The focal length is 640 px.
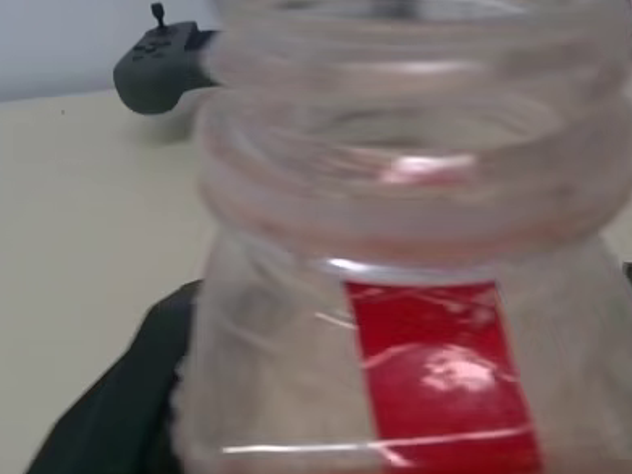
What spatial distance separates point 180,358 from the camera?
0.240ft

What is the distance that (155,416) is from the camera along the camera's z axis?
68 millimetres

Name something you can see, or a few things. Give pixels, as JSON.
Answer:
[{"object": "red label", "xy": [445, 423]}]

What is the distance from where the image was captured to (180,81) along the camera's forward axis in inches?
15.23

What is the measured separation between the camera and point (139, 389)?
0.070 meters
